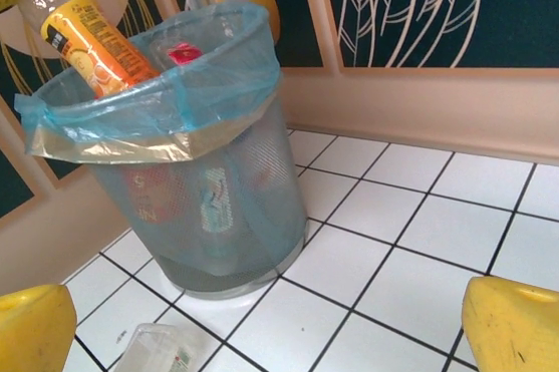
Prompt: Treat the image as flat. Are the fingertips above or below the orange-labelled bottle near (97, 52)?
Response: The fingertips appear below the orange-labelled bottle near (97, 52) in the image.

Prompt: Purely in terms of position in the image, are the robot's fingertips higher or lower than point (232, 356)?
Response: In the image, the robot's fingertips appear higher than point (232, 356).

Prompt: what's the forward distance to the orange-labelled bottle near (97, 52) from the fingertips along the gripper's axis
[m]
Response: About 0.297 m, forward only.

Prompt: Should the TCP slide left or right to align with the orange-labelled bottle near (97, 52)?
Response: My answer: left.

